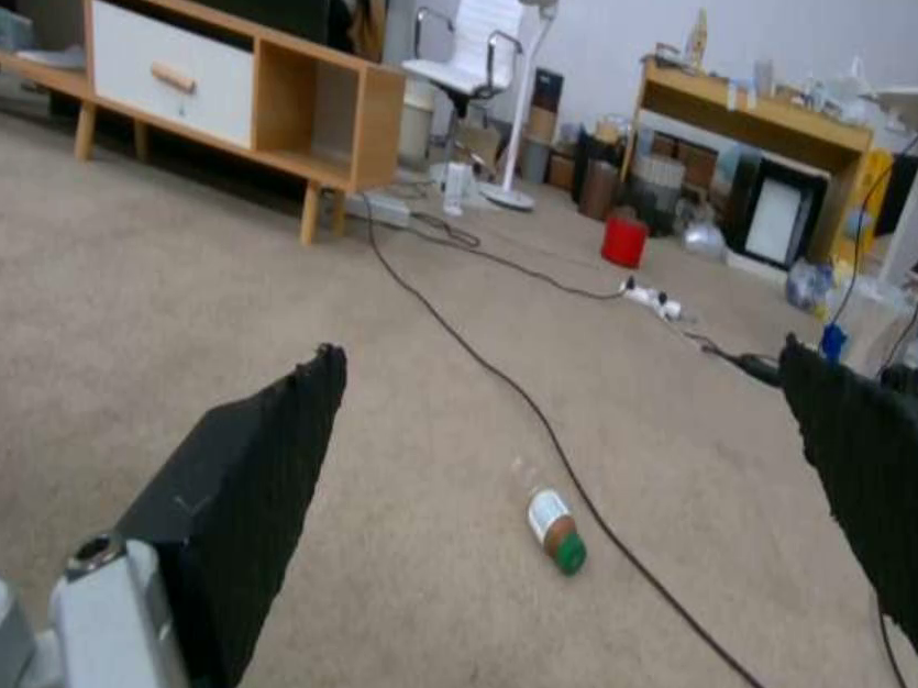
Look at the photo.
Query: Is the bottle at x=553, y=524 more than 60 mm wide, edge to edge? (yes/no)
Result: No
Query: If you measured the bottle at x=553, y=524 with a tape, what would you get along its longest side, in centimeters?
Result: 16.7
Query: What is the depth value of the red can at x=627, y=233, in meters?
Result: 2.231
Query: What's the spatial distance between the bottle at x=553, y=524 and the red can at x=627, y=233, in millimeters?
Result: 1708
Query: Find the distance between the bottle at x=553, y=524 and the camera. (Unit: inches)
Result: 26.2
